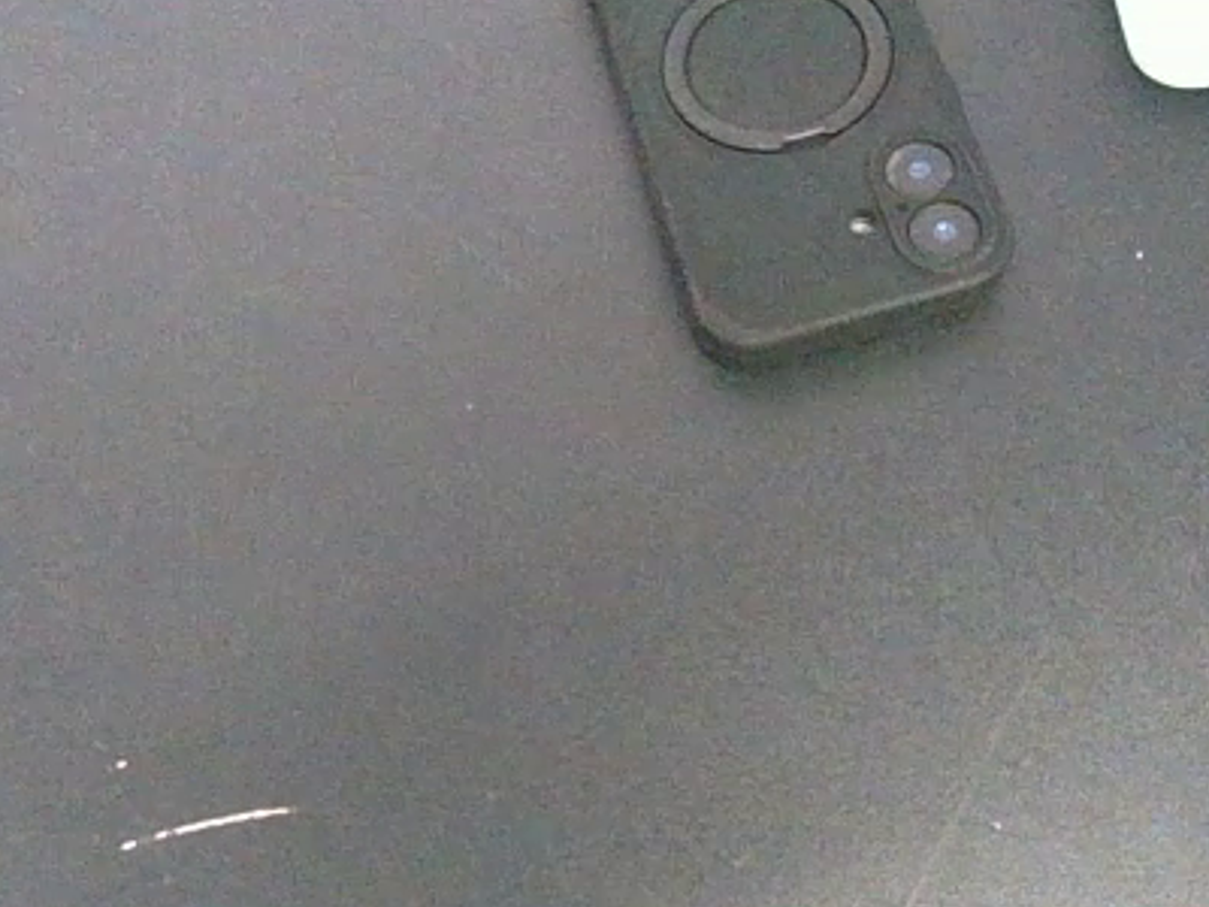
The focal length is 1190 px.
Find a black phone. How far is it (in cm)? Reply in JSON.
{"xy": [808, 152], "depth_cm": 28.2}
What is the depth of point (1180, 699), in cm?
24.6
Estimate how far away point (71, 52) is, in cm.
34.6
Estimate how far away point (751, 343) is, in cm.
27.3
